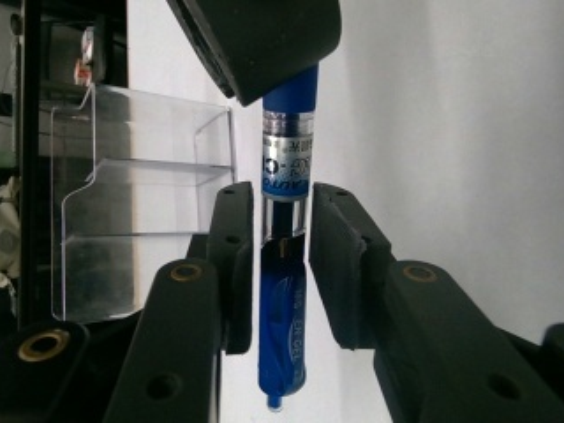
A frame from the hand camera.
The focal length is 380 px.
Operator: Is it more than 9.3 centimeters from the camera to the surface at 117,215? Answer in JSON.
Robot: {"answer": true}
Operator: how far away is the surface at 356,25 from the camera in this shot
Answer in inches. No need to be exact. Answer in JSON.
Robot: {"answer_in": 7}
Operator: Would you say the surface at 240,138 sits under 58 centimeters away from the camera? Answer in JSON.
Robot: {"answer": true}
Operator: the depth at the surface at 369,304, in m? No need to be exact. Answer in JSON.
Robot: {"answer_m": 0.08}
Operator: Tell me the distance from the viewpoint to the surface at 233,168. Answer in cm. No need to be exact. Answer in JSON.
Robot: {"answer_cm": 25}
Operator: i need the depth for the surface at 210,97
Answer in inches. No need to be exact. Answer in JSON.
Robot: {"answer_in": 11}
